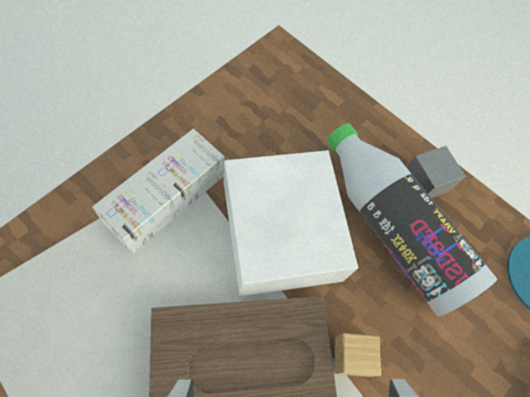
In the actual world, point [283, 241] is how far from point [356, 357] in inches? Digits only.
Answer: 4.4
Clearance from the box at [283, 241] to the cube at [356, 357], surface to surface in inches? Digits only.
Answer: 1.9
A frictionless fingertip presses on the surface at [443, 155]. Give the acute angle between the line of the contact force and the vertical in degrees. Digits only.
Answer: 0
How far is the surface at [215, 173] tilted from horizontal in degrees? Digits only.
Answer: 90
